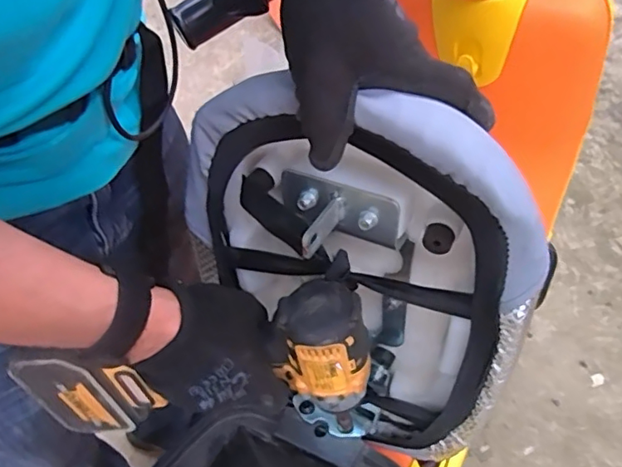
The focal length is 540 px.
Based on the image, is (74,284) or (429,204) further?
(429,204)

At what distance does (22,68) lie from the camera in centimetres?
29.8

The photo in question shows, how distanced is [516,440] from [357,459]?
2.569ft

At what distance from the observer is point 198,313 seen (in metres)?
0.360

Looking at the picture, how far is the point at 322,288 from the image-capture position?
39.6cm

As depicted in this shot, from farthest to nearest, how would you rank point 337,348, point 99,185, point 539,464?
point 539,464, point 99,185, point 337,348

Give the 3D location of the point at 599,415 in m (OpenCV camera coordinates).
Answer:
(0.640, 0.402, 1.196)

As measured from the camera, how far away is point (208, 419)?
552mm

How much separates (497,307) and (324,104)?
0.171 m

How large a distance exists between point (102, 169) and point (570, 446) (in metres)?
1.136

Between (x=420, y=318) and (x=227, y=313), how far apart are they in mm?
170

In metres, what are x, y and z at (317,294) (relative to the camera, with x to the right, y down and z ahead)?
(0.005, 0.044, 0.392)

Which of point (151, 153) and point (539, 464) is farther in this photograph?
point (539, 464)

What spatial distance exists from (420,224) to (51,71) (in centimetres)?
25.8

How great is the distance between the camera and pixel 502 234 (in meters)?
0.321

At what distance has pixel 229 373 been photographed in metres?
0.378

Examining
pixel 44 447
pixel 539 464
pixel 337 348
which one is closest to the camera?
pixel 337 348

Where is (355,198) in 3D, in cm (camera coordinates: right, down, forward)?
(3.2, -2.5, 38.1)

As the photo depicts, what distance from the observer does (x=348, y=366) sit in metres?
0.396

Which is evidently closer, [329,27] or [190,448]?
[329,27]

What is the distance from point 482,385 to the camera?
0.397 m

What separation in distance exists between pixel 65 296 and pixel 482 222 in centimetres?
24.4

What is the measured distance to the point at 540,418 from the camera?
1.182m
